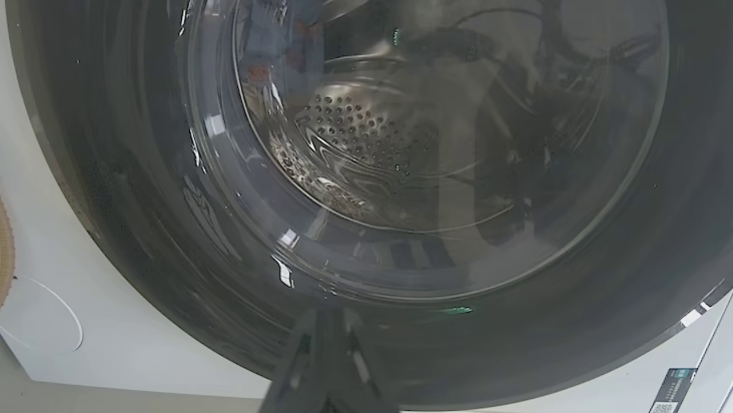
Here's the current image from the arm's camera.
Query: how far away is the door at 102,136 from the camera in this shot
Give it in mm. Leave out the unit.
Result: 297
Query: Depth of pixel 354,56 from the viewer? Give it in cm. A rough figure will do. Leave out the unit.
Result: 32
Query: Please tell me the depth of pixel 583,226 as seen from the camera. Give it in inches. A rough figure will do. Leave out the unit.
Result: 13
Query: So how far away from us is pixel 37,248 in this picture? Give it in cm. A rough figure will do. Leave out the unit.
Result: 41
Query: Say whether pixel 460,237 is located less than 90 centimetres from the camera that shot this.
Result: Yes.
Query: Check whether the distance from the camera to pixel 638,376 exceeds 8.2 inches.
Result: Yes.
